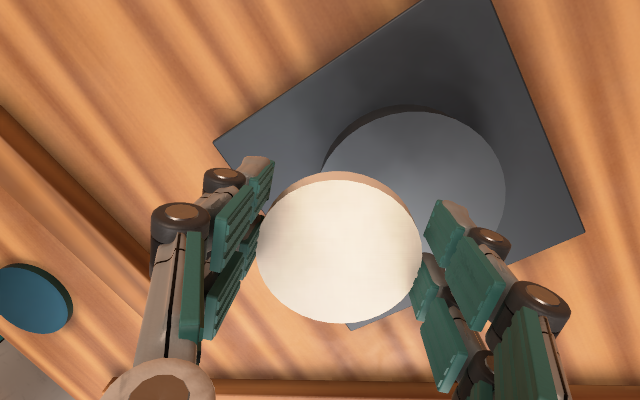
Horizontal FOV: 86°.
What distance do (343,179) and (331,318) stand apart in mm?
73

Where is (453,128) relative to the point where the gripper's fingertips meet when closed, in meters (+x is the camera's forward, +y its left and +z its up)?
(0.069, -0.074, 0.064)

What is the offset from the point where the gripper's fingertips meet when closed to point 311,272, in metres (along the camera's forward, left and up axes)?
(0.013, 0.014, -0.016)

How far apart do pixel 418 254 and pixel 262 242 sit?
0.232 ft

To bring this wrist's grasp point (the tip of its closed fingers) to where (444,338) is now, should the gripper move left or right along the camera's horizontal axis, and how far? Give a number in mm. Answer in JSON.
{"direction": "right", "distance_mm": 33}

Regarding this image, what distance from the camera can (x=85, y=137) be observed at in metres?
0.30

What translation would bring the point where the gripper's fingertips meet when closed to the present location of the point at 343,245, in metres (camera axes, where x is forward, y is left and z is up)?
(0.006, 0.000, -0.002)

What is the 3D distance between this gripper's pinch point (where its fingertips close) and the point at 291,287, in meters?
0.04

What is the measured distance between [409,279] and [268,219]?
71 mm

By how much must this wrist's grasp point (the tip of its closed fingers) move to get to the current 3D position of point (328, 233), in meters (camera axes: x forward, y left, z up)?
(0.005, 0.006, 0.003)

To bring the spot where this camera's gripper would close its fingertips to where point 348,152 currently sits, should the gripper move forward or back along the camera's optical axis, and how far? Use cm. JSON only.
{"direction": "forward", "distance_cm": 8.0}

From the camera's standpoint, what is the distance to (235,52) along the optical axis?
0.26 meters

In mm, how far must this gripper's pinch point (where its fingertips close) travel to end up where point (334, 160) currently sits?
94

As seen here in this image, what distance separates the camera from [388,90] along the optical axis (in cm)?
24.7

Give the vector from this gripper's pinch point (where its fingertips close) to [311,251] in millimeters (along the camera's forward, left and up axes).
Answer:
(9, 14, -5)

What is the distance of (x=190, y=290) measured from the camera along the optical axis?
0.07 m

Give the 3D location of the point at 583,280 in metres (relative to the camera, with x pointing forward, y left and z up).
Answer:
(0.312, -0.240, -0.073)

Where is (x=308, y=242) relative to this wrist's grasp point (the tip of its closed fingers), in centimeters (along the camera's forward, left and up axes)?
(0.7, 1.5, -0.1)

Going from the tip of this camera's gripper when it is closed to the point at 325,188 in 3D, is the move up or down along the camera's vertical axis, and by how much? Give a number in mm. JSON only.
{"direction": "up", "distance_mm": 23}

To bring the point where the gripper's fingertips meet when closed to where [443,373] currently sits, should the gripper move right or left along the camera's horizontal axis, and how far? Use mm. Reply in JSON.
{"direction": "right", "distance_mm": 31}
